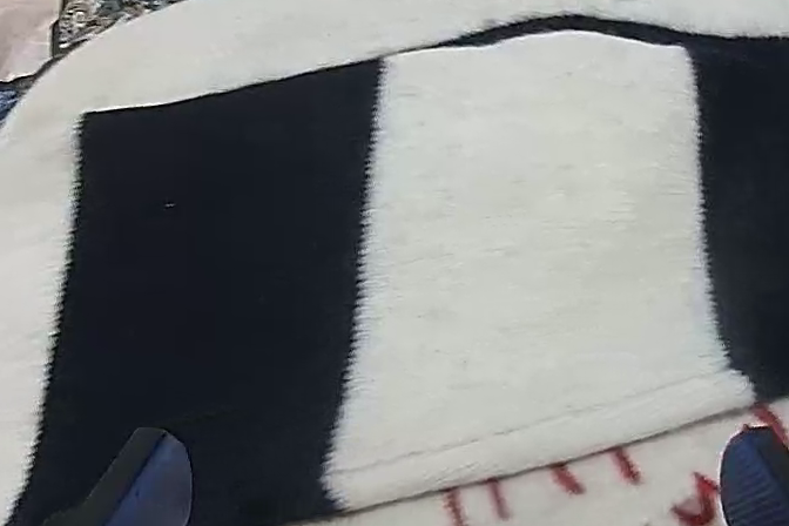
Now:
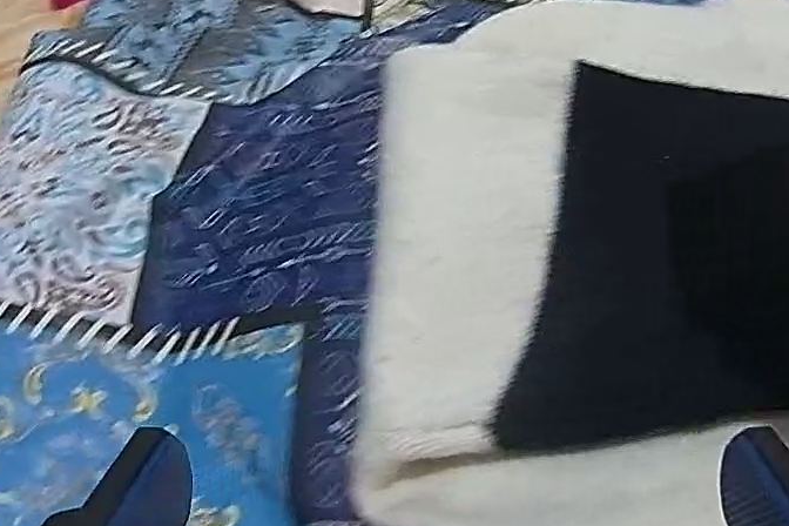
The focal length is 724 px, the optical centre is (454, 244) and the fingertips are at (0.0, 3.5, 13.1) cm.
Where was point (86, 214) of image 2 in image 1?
out of view
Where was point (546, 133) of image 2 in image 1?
[56, 214]
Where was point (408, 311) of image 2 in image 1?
out of view
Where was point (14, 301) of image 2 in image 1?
out of view
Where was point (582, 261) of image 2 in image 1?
[74, 365]
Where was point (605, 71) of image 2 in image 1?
[120, 112]
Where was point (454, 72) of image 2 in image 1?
out of view
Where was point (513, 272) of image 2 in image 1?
[11, 395]
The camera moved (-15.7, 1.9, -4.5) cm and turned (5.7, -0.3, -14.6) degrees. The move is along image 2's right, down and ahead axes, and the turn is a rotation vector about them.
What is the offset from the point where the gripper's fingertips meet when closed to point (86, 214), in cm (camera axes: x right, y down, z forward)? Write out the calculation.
Match in image 1: out of view, so can't triangulate
Depth by eye: about 27.4 cm
Right of the camera: about -15.3 cm
Down from the camera: about -1.2 cm
Offset = (right, down, depth) - fingertips = (-15.3, -1.2, 27.4) - (0.0, 3.5, 13.1) = (-15.3, -4.7, 14.3) cm
Between the fingers? no
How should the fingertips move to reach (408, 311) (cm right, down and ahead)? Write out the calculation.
Match in image 1: out of view, so can't triangulate
Depth by eye: about 21.4 cm
Right of the camera = (x - centre x) * depth / focal length = (408 - 454) * 21.4 / 724 = -1.4 cm
Down from the camera = (y - centre y) * depth / focal length = (311 - 244) * 21.4 / 724 = 2.0 cm
Offset = (right, down, depth) - fingertips = (-1.4, 2.0, 21.4) - (0.0, 3.5, 13.1) = (-1.4, -1.5, 8.3) cm
Between the fingers? no
